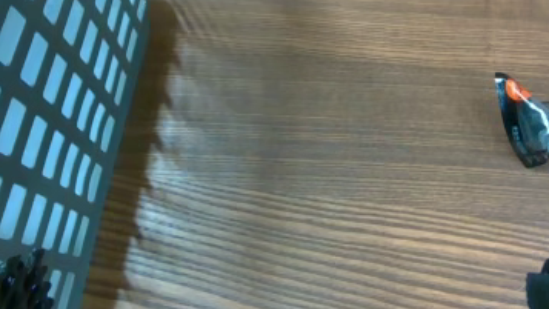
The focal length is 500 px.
Query: What's the z-distance of the surface at (546, 112) from the camera?
Result: 34.8 cm
Query: Camera-wise, the surface at (534, 80) or the surface at (62, 160), which is closer?
Result: The surface at (62, 160)
Query: Which object lies further away from the lens, the surface at (66, 36) or the surface at (443, 83)?
Result: The surface at (443, 83)
Query: Is the surface at (219, 28) at less than 100 cm from the camera? Write 1 for yes and 0 for no.
Result: 1
Query: Tell me how far into the scene the surface at (419, 299) sits, measured from the camera.
Result: 35.2 cm
Query: Tell me the distance between the surface at (66, 36) and the surface at (62, 160).
Result: 7.3 cm
